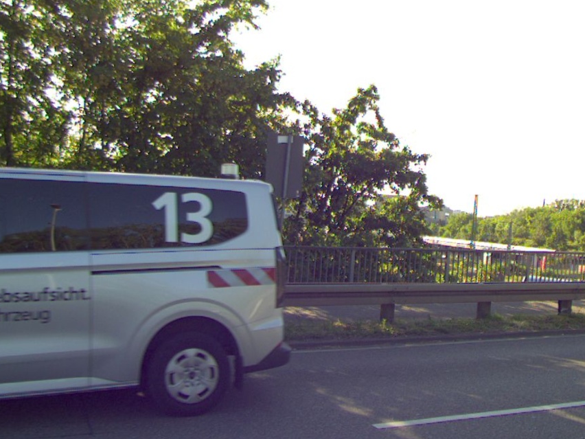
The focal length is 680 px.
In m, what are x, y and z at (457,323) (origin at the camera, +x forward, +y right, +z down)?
(10.68, 2.65, 1.59)

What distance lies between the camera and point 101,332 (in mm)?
5335

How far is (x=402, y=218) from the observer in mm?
16713

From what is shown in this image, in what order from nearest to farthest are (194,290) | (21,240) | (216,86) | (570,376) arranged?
1. (21,240)
2. (194,290)
3. (570,376)
4. (216,86)

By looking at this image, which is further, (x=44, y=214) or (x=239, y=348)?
(x=239, y=348)

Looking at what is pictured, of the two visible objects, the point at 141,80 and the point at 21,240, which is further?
the point at 141,80

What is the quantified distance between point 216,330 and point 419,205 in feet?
48.3

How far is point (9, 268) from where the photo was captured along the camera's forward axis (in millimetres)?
5098

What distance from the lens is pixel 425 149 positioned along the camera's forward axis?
1677cm

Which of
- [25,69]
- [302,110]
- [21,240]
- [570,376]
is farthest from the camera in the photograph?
[302,110]

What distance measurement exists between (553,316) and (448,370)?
16.6ft

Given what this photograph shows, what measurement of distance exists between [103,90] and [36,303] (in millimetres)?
8289

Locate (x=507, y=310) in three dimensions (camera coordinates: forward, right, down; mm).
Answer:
(11592, 3761, 1535)

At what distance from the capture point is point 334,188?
1701 centimetres

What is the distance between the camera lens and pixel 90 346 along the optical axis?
5.29m

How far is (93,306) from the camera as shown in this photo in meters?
5.28

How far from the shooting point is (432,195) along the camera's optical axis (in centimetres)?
1950

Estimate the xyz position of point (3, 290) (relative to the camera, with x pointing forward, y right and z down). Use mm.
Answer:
(5052, -2105, 504)

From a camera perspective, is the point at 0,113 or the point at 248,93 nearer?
the point at 248,93

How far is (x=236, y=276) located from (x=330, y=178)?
43.6 ft

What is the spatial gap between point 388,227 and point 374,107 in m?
3.33

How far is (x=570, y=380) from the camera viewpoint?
7.06m

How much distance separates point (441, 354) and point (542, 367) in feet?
4.25
